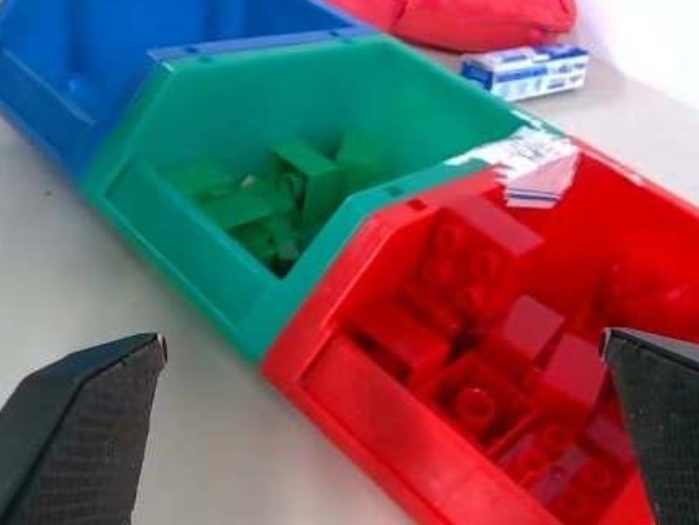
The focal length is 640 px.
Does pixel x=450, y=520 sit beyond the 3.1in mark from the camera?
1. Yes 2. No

1.

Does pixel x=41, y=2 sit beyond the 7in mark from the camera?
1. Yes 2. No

1.

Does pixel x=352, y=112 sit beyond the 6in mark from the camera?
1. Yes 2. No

1.

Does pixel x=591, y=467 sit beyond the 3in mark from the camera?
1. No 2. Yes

2.

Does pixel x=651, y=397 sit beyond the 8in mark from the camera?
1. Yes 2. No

2.

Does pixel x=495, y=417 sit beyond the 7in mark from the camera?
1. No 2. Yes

2.

